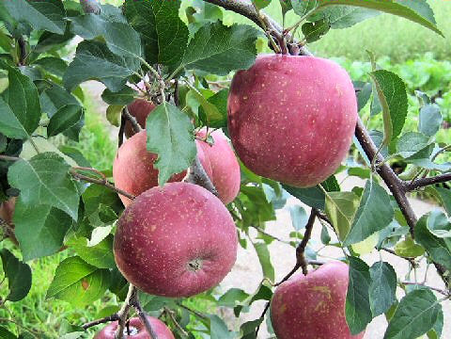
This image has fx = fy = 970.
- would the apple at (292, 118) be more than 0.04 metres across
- yep
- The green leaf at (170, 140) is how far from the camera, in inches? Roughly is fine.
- roughly 24 inches
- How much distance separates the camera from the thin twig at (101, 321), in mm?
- roughly 854 millimetres
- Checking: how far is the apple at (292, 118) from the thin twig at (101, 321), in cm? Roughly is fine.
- roughly 32 centimetres
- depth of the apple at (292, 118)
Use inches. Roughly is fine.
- roughly 25 inches
